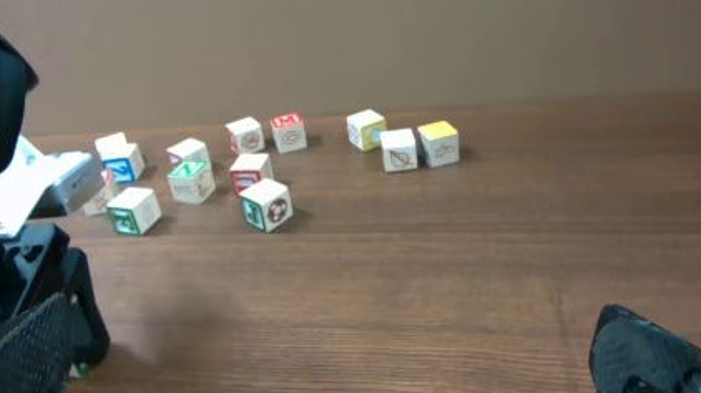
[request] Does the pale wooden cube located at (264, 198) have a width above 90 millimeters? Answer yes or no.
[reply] no
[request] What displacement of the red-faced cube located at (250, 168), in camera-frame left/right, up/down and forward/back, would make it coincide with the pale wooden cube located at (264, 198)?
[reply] 19 millimeters to the right, then 21 millimeters down, then 47 millimeters back
